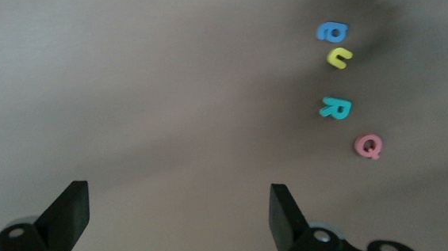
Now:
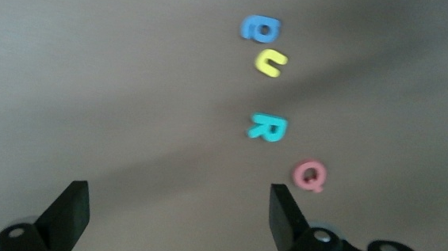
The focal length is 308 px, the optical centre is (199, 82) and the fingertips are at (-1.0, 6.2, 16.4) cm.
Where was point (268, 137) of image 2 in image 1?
[336, 115]
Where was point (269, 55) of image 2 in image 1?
[338, 52]
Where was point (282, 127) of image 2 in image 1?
[347, 107]
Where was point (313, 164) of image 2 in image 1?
[372, 137]
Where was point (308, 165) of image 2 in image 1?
[367, 137]
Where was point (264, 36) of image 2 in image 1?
[335, 38]
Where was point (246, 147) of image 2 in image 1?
[318, 124]
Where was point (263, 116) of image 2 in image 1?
[332, 99]
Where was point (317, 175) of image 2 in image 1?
[375, 145]
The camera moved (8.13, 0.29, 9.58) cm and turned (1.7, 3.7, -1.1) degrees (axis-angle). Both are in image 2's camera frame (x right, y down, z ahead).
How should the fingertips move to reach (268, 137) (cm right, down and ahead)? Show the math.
Match in image 1: (336, 115)
Lens distortion: small
Corrected for the turn = (336, 115) rotated by (-1.7, -3.7, 1.1) degrees = (313, 126)
Disparity in x = 313 - 268 = 45 px
Pixels from centre = 313 - 199 = 114 px
Depth = (focal length · move right - pixels from centre · move ahead) / disparity = (308 · 8.13 - 114 · 9.58) / 45 = (2504.04 - 1092.12) / 45 = 1411.92 / 45 = 31.4 cm
Right of the camera = (x - centre x) · depth / focal length = (268 - 199) · 31.4 / 308 = 7.0 cm
Down from the camera = (y - centre y) · depth / focal length = (137 - 82) · 31.4 / 308 = 5.6 cm
From the fingertips = (right, down, depth) - fingertips = (7.0, 5.6, 31.4) - (-1.0, 6.2, 16.4) = (8.0, -0.6, 15.0) cm
Would closing now pinch that exact spot? no
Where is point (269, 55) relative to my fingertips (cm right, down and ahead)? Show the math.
Match in image 1: (338, 52)
Lens distortion: small
Corrected for the turn = (338, 52) rotated by (-1.7, -3.7, 1.1) degrees = (315, 64)
Disparity in x = 315 - 269 = 46 px
Pixels from centre = 315 - 199 = 116 px
Depth = (focal length · move right - pixels from centre · move ahead) / disparity = (308 · 8.13 - 116 · 9.58) / 46 = (2504.04 - 1111.28) / 46 = 1392.76 / 46 = 30.3 cm
Right of the camera = (x - centre x) · depth / focal length = (269 - 199) · 30.3 / 308 = 6.9 cm
Down from the camera = (y - centre y) · depth / focal length = (55 - 82) · 30.3 / 308 = -2.7 cm
From the fingertips = (right, down, depth) - fingertips = (6.9, -2.7, 30.3) - (-1.0, 6.2, 16.4) = (7.9, -8.9, 13.9) cm
Would closing now pinch that exact spot? no
